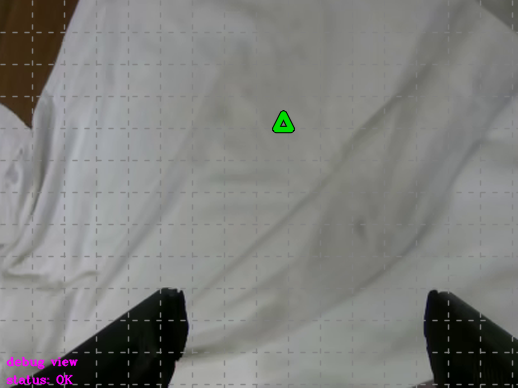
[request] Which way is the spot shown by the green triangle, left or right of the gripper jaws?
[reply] left
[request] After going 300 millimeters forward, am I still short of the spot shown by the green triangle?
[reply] No
